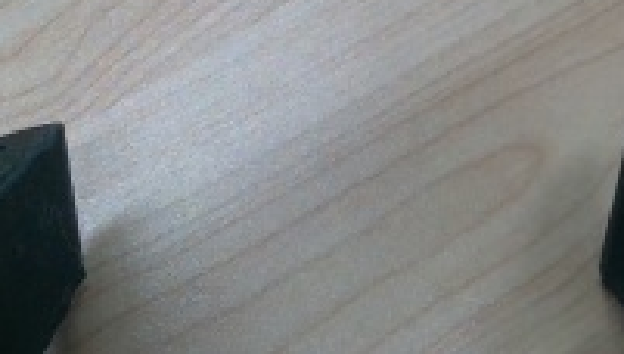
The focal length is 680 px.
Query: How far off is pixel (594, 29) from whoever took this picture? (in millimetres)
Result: 122
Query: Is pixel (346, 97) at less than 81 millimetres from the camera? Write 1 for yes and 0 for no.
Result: 0
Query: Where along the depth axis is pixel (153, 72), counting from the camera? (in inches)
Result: 4.5
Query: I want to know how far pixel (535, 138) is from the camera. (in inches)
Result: 4.4
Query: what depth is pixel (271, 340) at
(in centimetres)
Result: 9.8
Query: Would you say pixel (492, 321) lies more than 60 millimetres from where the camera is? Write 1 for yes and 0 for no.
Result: 1
